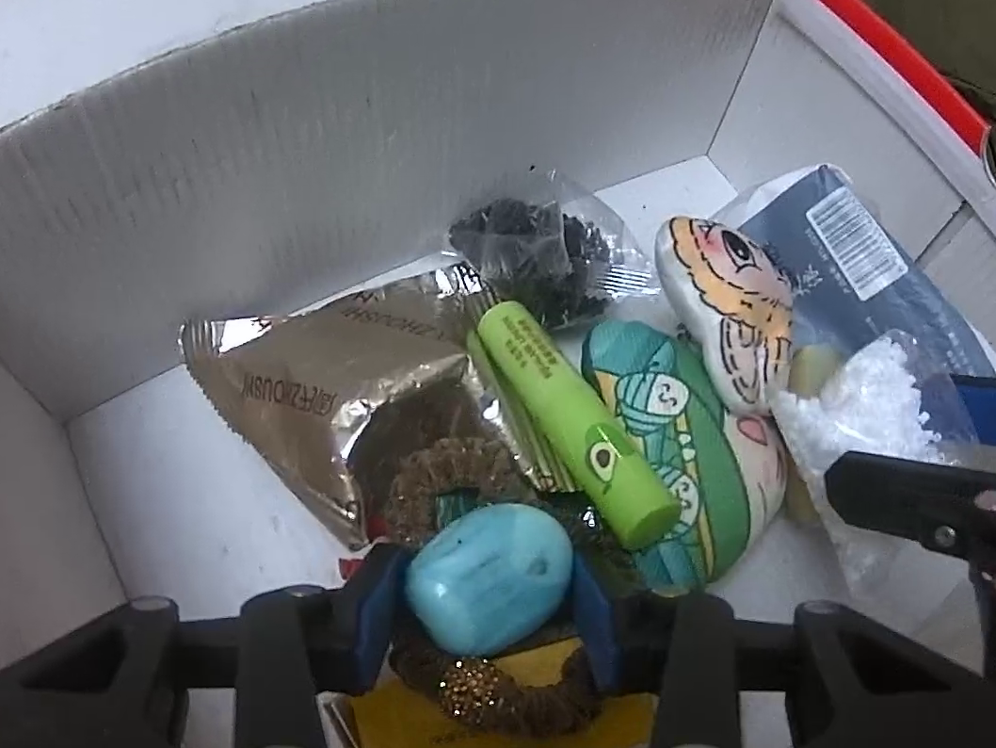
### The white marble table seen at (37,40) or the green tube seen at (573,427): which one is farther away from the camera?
the white marble table

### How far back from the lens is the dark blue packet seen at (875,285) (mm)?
188 millimeters

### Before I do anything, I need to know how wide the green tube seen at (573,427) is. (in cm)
1.6 centimeters

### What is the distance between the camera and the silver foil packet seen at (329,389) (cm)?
17.1 centimeters

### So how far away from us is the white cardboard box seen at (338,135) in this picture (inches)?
6.9 inches

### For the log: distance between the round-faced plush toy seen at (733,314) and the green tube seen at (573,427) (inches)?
2.1 inches

